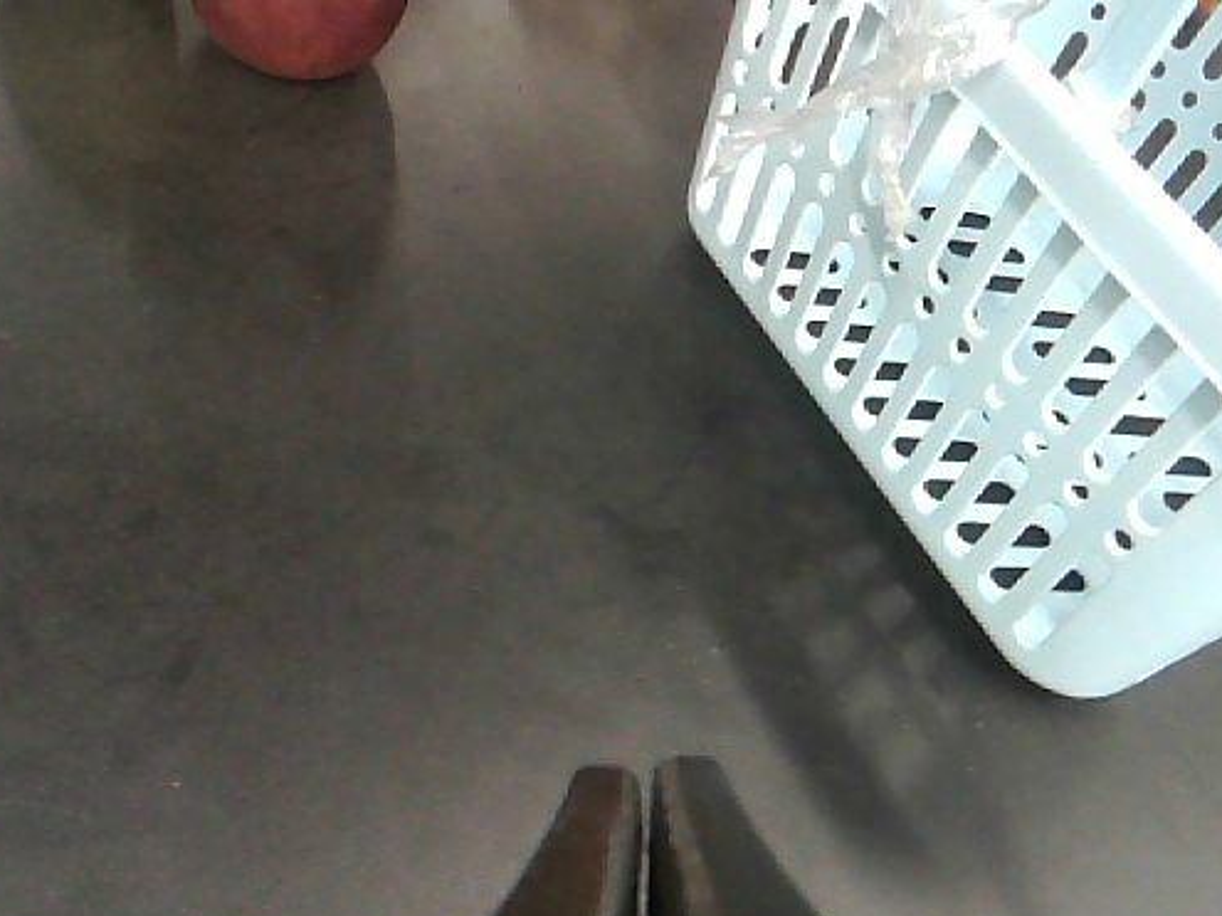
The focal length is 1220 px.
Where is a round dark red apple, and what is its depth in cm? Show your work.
Pixel: (322, 50)
Endpoints: (216, 40), (386, 40)
Size in the image = 386 - 216 = 170 px
Real size ≈ 5.5 cm
Depth = focal length · real size / size in the image = 1220 · 5.5 / 170 = 39.5 cm
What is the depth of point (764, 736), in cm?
33.3
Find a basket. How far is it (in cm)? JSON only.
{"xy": [1146, 376], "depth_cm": 25.8}
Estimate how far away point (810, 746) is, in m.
0.335
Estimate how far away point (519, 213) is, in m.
0.421
